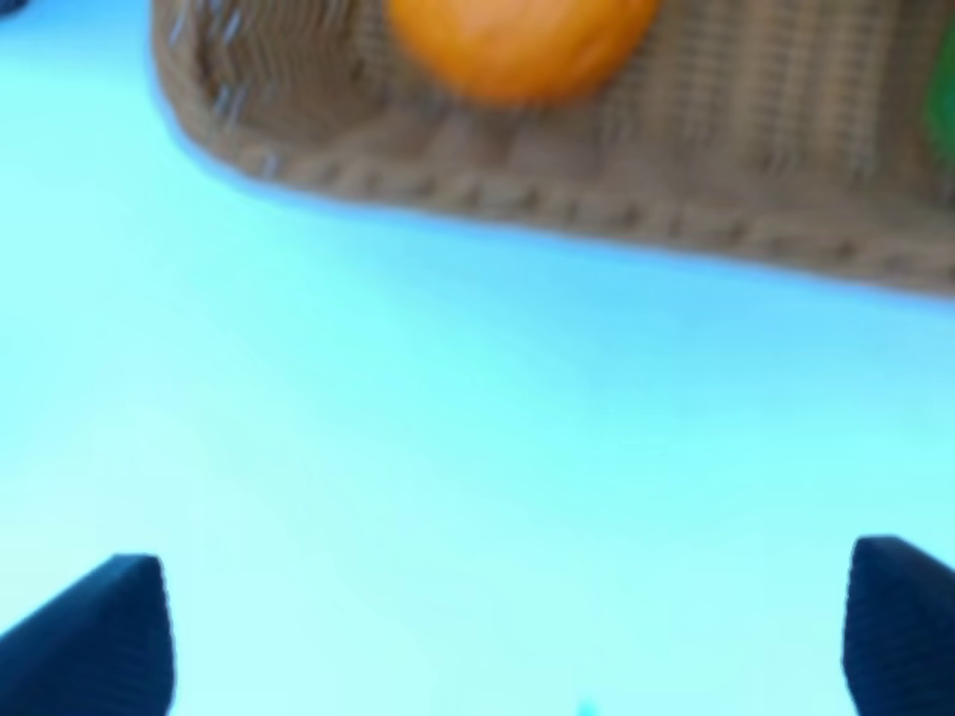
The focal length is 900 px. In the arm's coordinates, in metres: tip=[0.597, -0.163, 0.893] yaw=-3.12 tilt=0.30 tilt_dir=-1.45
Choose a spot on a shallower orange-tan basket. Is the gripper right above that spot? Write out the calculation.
Shallower orange-tan basket: pixel (757, 134)
Spot straight below the gripper: (506, 414)
Offset right in the picture ~ 0.072 m
Offset up in the picture ~ 0.082 m
Picture right, in the arm's axes = (cos(yaw), sin(yaw)) = (cos(-3.12), sin(-3.12)) = (-1.000, -0.022)
Picture up, in the arm's axes = (-sin(yaw), cos(yaw)) = (0.022, -1.000)
Move = offset right * picture right + offset up * picture up = 0.072 * (-1.000, -0.022) + 0.082 * (0.022, -1.000) = (-0.070, -0.084) m
Target = tip + move = (0.597, -0.163) + (-0.070, -0.084) = (0.527, -0.247) m
Length of the move = sqrt((-0.070)**2 + (-0.084)**2) = 0.109 m
Lined up (within 0.02 m)? 0.109 >= 0.02, so no
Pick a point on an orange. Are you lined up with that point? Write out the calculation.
Orange: pixel (496, 51)
Spot straight below the gripper: (506, 414)
Offset right in the picture ~ -0.002 m
Offset up in the picture ~ 0.096 m
Picture right, in the arm's axes = (cos(yaw), sin(yaw)) = (cos(-3.12), sin(-3.12)) = (-1.000, -0.022)
Picture up, in the arm's axes = (-sin(yaw), cos(yaw)) = (0.022, -1.000)
Move = offset right * picture right + offset up * picture up = -0.002 * (-1.000, -0.022) + 0.096 * (0.022, -1.000) = (0.004, -0.096) m
Target = tip + move = (0.597, -0.163) + (0.004, -0.096) = (0.601, -0.259) m
Length of the move = sqrt(0.004**2 + (-0.096)**2) = 0.096 m
Lined up (within 0.02 m)? 0.096 >= 0.02, so no
